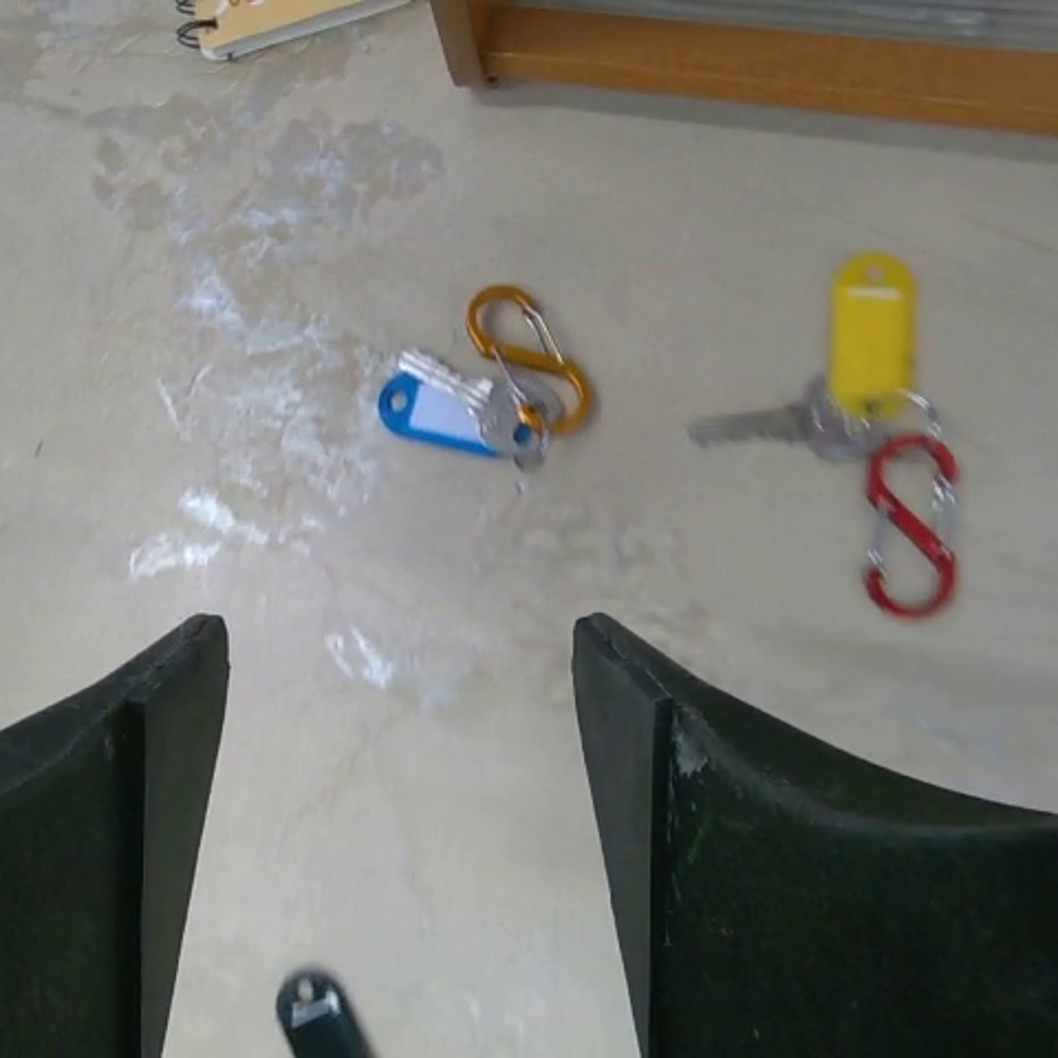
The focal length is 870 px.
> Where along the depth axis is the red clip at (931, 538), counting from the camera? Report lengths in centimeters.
Its depth is about 23.6 centimeters.
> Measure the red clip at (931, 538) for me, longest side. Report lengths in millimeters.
Somewhere around 51 millimeters.
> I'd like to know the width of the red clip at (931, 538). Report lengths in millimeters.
I'd say 19 millimeters.
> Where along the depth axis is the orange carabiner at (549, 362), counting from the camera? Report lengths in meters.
About 0.263 meters.
